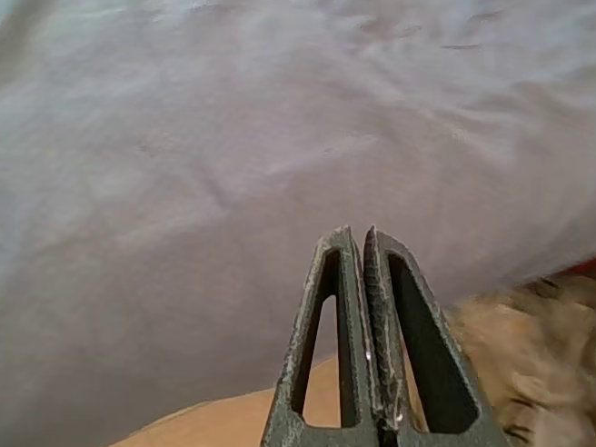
Looking at pixel [587, 137] and pixel [112, 190], what sits nearer the lens is pixel [112, 190].
The distance between the lens and pixel [193, 436] is 0.878 m.
In the real scene, pixel [587, 137] and pixel [193, 436] are separated by 0.680 m, point to point.
The photo places pixel [569, 72] at a depth of 0.598 m.
Along the camera's viewing axis, pixel [256, 355] is 0.385 m out.
Along the camera's viewing axis, pixel [212, 8] is 0.526 m out.
